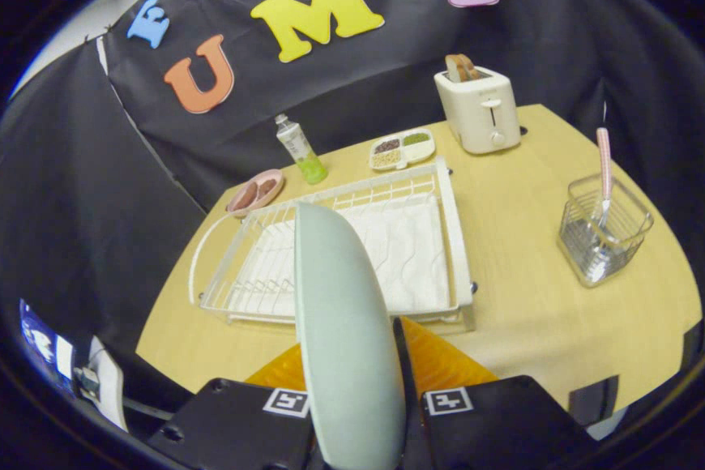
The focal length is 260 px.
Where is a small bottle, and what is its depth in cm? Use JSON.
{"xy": [300, 149], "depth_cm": 61.2}
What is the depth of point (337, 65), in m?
0.67
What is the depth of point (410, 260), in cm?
36.8
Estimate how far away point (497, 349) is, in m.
0.22
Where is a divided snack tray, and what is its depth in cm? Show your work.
Location: (402, 149)
Edge pixels: (368, 159), (435, 141)
Apparent size = sqrt((435 - 368)**2 + (159 - 141)**2) = 69 px
Actual size ~ 18.0 cm
Depth = focal length * actual size / apparent size = 260 * 18.0 / 69 = 67.8 cm
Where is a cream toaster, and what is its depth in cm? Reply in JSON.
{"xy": [480, 109], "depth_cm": 41.8}
